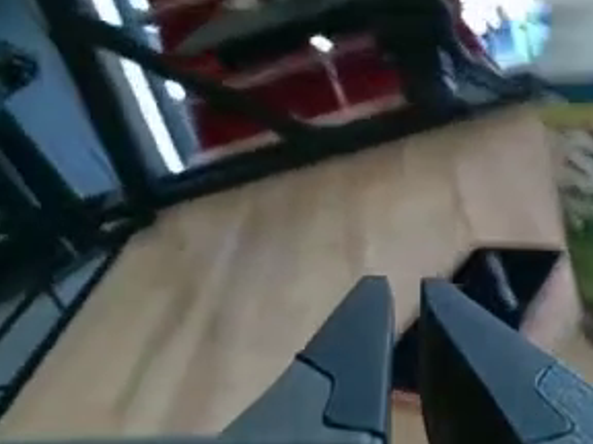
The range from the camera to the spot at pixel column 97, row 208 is eighty-five centimetres.
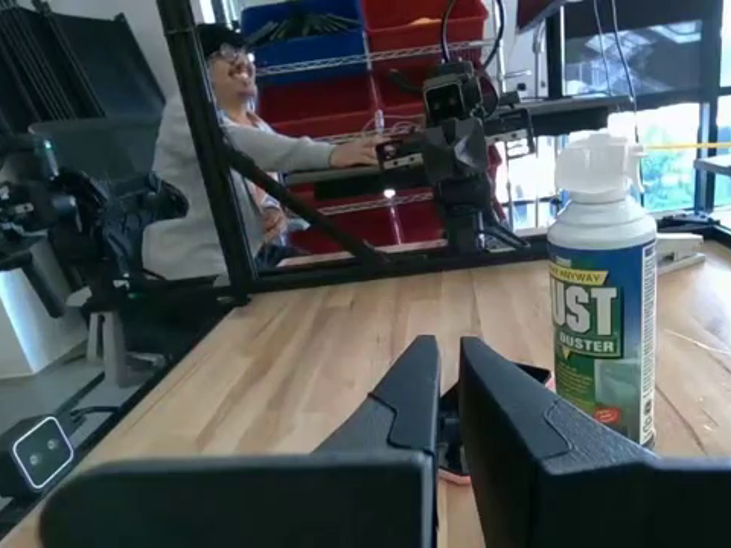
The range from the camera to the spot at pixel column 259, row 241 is eighty-five centimetres.
